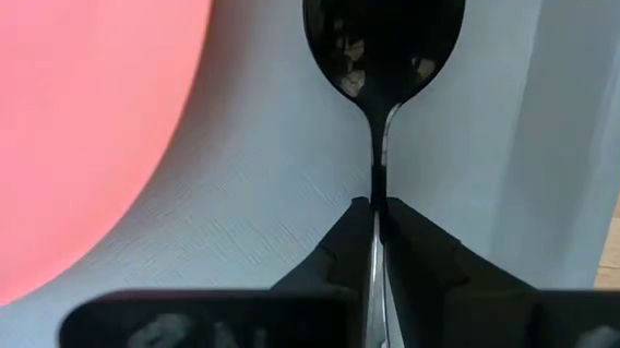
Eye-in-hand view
is the spoon at x=383, y=32 farther than 29 millimetres from the gripper fingertips, measured straight-line? (yes/no)
yes
Direction check: does moving the spoon at x=383, y=32 to the tray at x=273, y=206 mean going left or right in the image?
left
Which way, up or down in the image, would the spoon at x=383, y=32 have to slide to end up at the tray at x=273, y=206?
down
